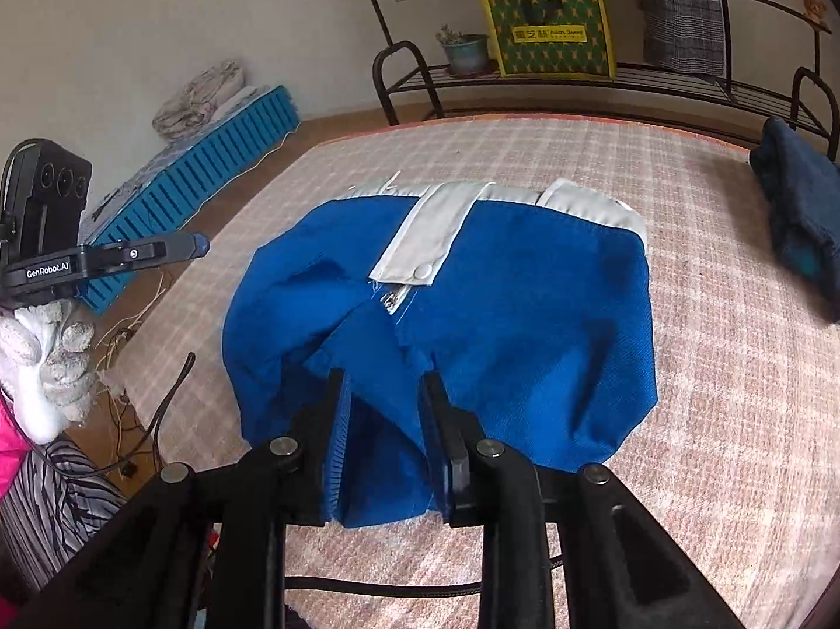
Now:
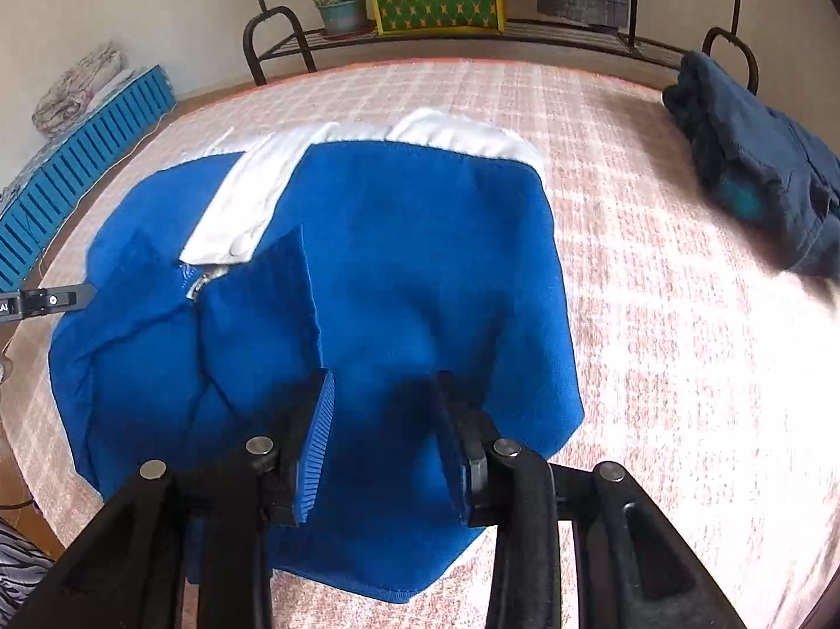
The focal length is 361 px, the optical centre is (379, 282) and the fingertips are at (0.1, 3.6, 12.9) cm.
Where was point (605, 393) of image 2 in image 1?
[674, 406]
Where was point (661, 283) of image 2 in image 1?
[726, 329]
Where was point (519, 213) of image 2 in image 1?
[626, 272]
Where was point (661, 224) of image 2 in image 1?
[734, 280]
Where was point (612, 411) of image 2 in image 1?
[677, 420]
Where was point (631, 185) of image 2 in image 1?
[714, 245]
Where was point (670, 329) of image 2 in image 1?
[728, 365]
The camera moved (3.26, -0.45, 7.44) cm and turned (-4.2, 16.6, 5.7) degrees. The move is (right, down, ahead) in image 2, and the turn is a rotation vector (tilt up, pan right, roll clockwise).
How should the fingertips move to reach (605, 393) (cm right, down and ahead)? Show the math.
Match in image 1: (674, 406)
Lens distortion: too large to triangulate
Depth by eye: about 14.8 cm
Right of the camera: about 11.3 cm
Down from the camera: about 5.5 cm
From the fingertips = (right, down, depth) - fingertips = (11.3, 5.5, 14.8) - (0.1, 3.6, 12.9) = (11.2, 1.9, 1.9) cm
Would closing now pinch that exact spot? no
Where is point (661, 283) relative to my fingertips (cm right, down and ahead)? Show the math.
Match in image 1: (726, 329)
Lens distortion: too large to triangulate
Depth by eye: about 17.3 cm
Right of the camera: about 17.5 cm
Down from the camera: about 0.1 cm
From the fingertips = (right, down, depth) - fingertips = (17.5, 0.1, 17.3) - (0.1, 3.6, 12.9) = (17.4, -3.5, 4.4) cm
Would closing now pinch that exact spot? no
